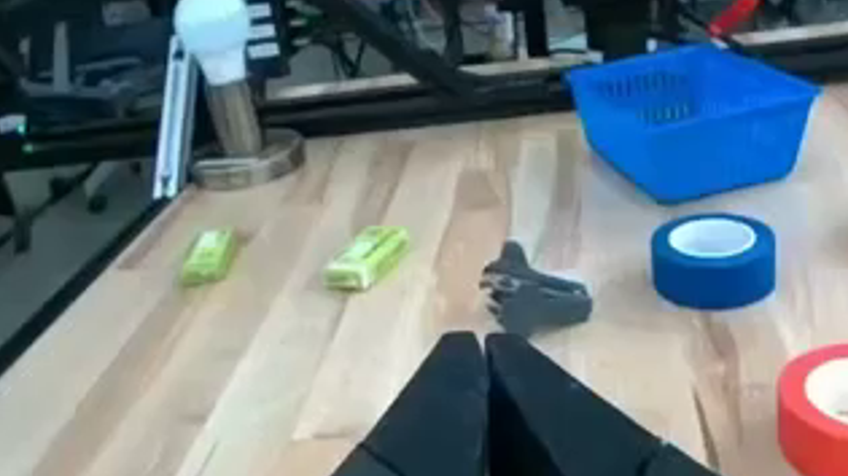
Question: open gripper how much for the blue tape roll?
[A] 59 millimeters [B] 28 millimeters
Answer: [A] 59 millimeters

